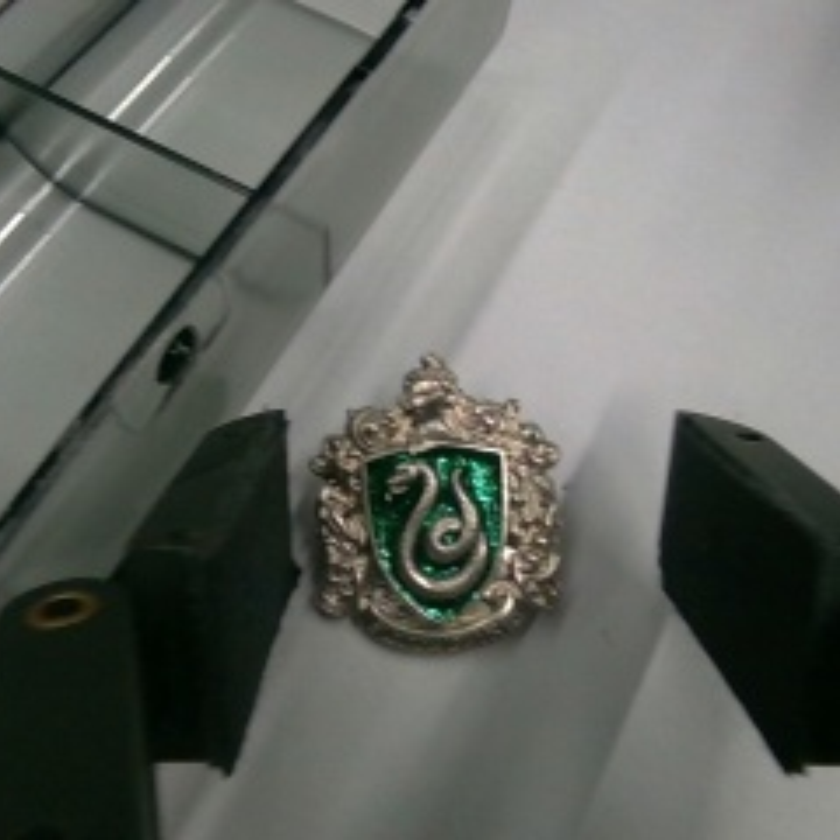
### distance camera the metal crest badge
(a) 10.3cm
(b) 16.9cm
a

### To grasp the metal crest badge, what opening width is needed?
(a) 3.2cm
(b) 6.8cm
a

